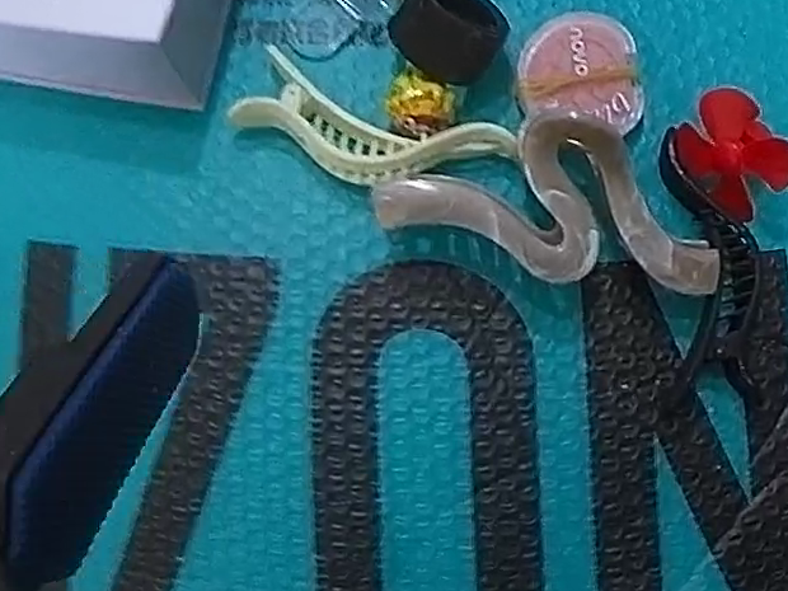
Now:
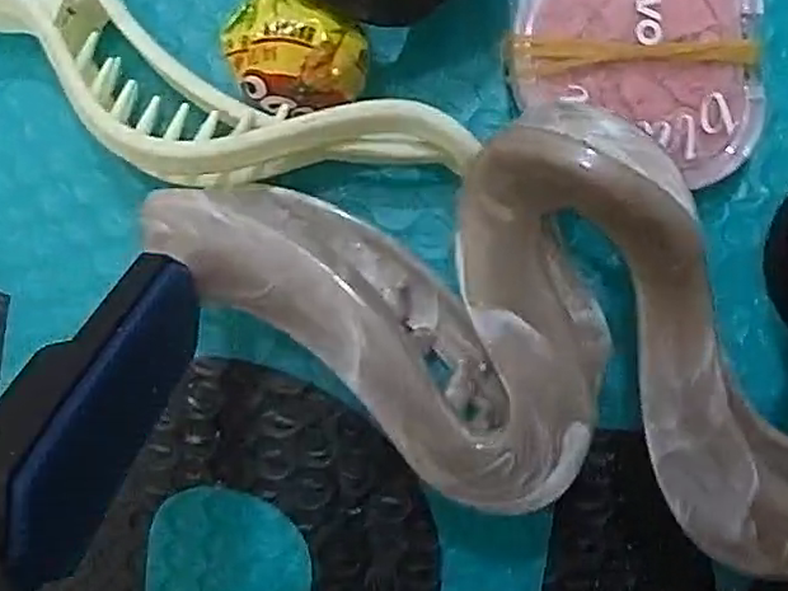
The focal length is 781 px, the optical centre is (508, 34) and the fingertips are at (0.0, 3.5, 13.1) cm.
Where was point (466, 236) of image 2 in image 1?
[529, 163]
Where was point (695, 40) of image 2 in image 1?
[604, 69]
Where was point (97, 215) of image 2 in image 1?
[327, 207]
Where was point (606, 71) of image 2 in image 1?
[565, 90]
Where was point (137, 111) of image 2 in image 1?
[352, 148]
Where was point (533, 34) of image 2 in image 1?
[527, 79]
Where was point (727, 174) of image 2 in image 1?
[631, 129]
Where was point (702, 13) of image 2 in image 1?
[605, 57]
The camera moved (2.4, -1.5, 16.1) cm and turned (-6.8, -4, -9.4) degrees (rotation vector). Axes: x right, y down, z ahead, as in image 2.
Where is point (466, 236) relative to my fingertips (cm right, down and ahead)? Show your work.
In image 1: (529, 163)
Lens distortion: small
Corrected for the turn = (529, 163) rotated by (6.8, 4, 9.4) degrees = (569, 76)
Shift in y = 76 − 236 = -160 px
Pixels from centre = 76 − 34 = 42 px
Depth = (focal length × move down − pixels from centre × move ahead) ÷ shift = (781 × (-1.5) − 42 × 16.1) ÷ (-160) = (-1171.5 − 676.2) ÷ (-160) = -1847.7 ÷ (-160) = 11.5 cm
Right of the camera = (x − centre x) × depth ÷ focal length = (466 − 508) × 11.5 ÷ 781 = -0.6 cm
Down from the camera = (y − centre y) × depth ÷ focal length = (236 − 34) × 11.5 ÷ 781 = 3.0 cm
From the fingertips = (right, down, depth) − fingertips = (-0.6, 3.0, 11.5) − (0.0, 3.5, 13.1) = (-0.6, -0.5, -1.6) cm
If I closed now, would that point be between the fingertips? yes
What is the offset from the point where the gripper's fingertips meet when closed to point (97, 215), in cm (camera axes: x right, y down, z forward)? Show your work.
In image 1: (327, 207)
Lens distortion: too large to triangulate
Depth ≈ 13.7 cm
Right of the camera ≈ -8.2 cm
Down from the camera ≈ 3.6 cm
From the fingertips = (right, down, depth) − fingertips = (-8.2, 3.6, 13.7) − (0.0, 3.5, 13.1) = (-8.2, 0.1, 0.6) cm
If I closed now, would that point be between the fingertips? no
